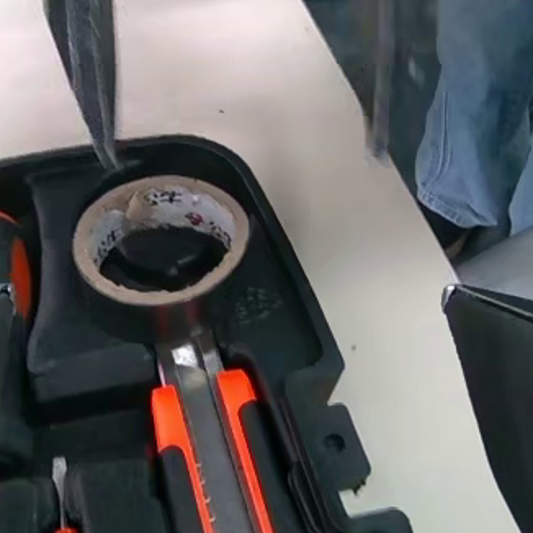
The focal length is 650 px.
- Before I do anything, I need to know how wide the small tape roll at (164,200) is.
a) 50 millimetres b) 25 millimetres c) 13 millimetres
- a
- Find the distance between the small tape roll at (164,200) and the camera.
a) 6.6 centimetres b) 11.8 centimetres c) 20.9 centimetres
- c
